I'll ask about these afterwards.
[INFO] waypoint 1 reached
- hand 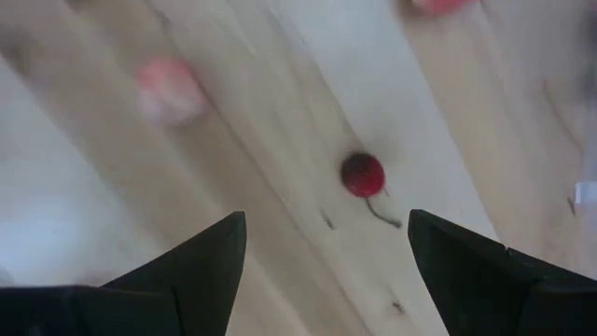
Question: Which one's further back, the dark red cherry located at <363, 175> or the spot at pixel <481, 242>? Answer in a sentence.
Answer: Comparing the dark red cherry located at <363, 175> with the spot at pixel <481, 242>, the object at greater depth is the dark red cherry located at <363, 175>.

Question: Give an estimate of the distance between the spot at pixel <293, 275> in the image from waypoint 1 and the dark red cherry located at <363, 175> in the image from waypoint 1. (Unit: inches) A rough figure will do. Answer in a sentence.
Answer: Going straight from the spot at pixel <293, 275> in the image from waypoint 1 to the dark red cherry located at <363, 175> in the image from waypoint 1 covers 3 inches.

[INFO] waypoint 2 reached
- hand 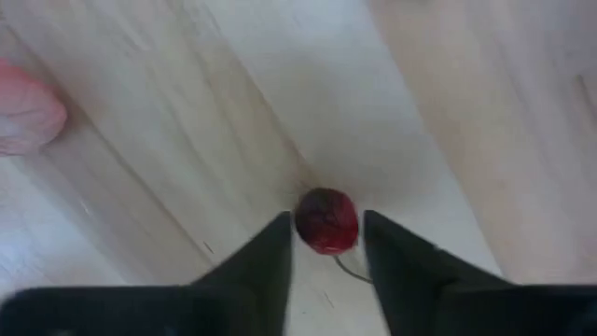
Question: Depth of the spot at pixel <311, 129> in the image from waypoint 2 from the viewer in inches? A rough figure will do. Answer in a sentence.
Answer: Along the camera's viewing axis, the spot at pixel <311, 129> in the image from waypoint 2 is 4 inches out.

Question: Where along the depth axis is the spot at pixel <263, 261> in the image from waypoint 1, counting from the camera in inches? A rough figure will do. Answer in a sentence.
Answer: The z-distance from the camera to the spot at pixel <263, 261> in the image from waypoint 1 is 7 inches.

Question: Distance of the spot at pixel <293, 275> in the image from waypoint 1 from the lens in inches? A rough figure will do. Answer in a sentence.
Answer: Along the camera's viewing axis, the spot at pixel <293, 275> in the image from waypoint 1 is 7 inches out.

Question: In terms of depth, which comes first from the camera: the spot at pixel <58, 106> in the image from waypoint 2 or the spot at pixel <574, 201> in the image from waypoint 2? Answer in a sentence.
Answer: Depth-wise, of the spot at pixel <58, 106> in the image from waypoint 2 and the spot at pixel <574, 201> in the image from waypoint 2, the nearer is the spot at pixel <58, 106> in the image from waypoint 2.

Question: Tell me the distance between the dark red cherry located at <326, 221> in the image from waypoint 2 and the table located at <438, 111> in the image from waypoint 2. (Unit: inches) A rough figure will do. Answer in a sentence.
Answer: The 3D distance between the dark red cherry located at <326, 221> in the image from waypoint 2 and the table located at <438, 111> in the image from waypoint 2 comes to 2 inches.

